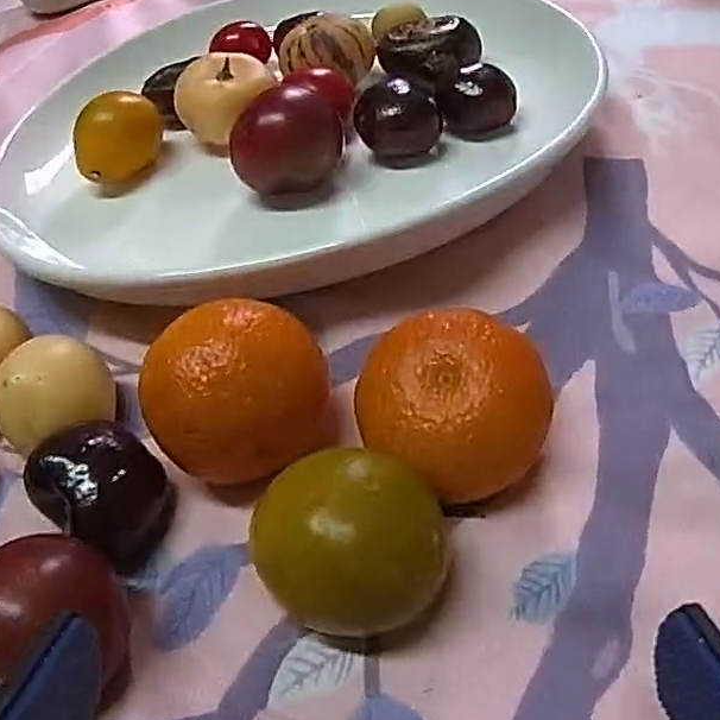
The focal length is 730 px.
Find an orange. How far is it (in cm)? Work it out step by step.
Location: (454, 392)
Edges: (378, 342), (537, 457)
Size in pixels = √((537 - 378)² + (457 - 342)²) = 196 px
True size ≈ 4.5 cm
Distance = focal length × true size / size in pixels = 730 × 4.5 / 196 = 16.8 cm
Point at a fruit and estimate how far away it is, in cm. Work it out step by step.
Location: (348, 548)
Edges: (250, 542), (447, 542)
Size in pixels = 447 - 250 = 197 px
True size ≈ 4.0 cm
Distance = focal length × true size / size in pixels = 730 × 4.0 / 197 = 14.8 cm
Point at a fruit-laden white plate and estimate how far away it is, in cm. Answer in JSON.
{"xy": [184, 237], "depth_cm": 25.2}
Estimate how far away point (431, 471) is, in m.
0.157
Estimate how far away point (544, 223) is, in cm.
23.1
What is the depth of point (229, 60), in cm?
27.8
